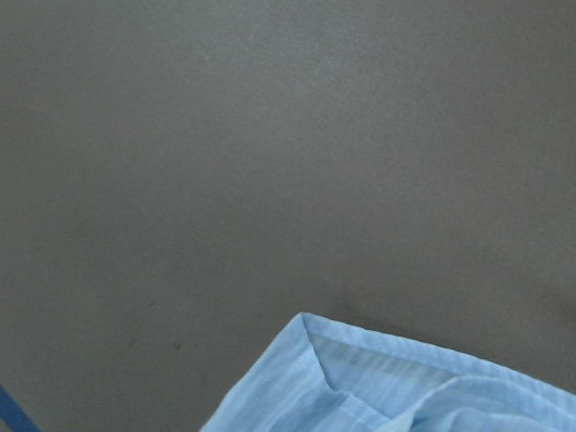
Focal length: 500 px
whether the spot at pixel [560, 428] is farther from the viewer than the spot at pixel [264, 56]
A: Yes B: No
B: No
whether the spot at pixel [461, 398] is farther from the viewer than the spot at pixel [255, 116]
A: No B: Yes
A: No
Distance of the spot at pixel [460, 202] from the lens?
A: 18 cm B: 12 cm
A: 18 cm
